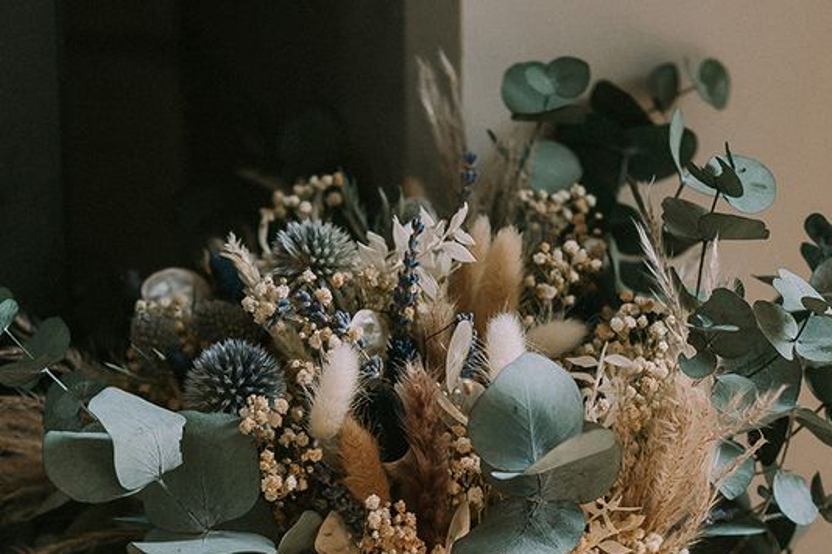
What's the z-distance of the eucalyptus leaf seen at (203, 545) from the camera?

Roughly 31.8 inches from the viewpoint.

